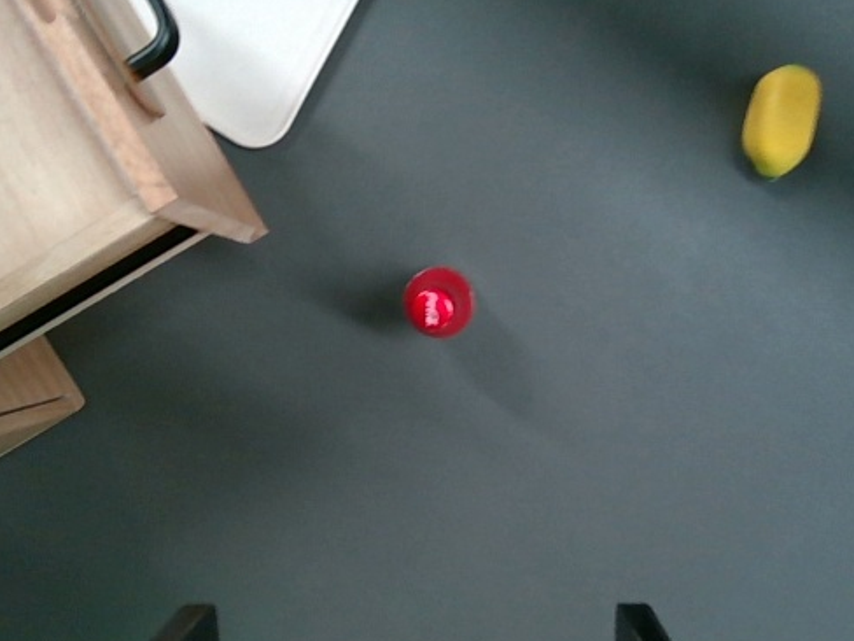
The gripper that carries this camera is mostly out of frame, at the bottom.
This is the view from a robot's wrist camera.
Operator: What forward advance puts the fingertips level with the handle @ [161, 46] (centimeters)? Return JSON.
Robot: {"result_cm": 17.9}
Operator: Up or down in my own frame, to aim at the handle @ [161, 46]? Return JSON.
Robot: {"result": "up"}
Operator: With respect to the gripper, is the handle @ [161, 46] located on the left or on the right? Return JSON.
Robot: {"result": "left"}
